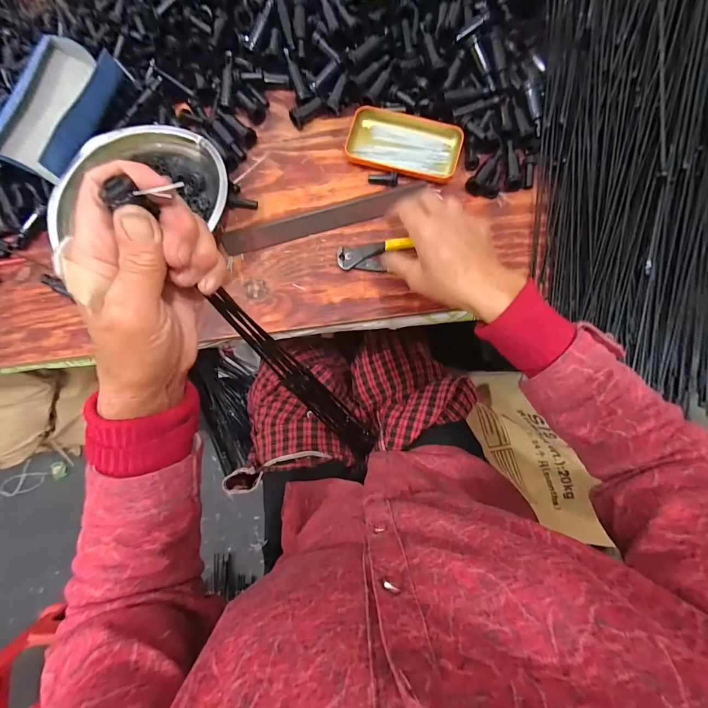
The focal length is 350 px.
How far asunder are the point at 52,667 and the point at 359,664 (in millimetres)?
218

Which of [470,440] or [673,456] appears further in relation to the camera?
[470,440]

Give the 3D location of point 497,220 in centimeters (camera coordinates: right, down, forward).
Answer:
(18.6, -17.4, 45.9)

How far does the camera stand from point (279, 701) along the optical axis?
164 mm

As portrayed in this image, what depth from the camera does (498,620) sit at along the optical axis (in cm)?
18.6

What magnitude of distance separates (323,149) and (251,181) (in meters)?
0.11

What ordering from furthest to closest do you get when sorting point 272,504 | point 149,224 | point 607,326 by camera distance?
point 272,504
point 607,326
point 149,224

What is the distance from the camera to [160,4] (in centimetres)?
45.5

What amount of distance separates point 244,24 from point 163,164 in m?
0.22

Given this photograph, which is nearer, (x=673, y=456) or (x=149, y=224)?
(x=149, y=224)

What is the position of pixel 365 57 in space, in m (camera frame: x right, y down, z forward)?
(0.015, -0.387, 0.460)

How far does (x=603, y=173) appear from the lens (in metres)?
0.43

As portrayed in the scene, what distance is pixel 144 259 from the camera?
18.6 cm

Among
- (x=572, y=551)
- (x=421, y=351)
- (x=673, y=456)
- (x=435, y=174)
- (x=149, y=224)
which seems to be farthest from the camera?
(x=421, y=351)

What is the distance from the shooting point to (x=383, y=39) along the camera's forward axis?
461 millimetres

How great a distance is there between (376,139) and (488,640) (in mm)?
536

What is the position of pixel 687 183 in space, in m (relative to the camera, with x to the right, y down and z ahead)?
(0.396, -0.203, 0.418)

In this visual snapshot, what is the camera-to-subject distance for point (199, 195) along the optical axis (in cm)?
46.7

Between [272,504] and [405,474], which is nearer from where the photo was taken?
[405,474]

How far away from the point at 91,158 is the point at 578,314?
0.61 m

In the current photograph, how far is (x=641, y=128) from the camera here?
42.9 cm

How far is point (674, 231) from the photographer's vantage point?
0.42 metres

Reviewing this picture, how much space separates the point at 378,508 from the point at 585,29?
25.62 inches
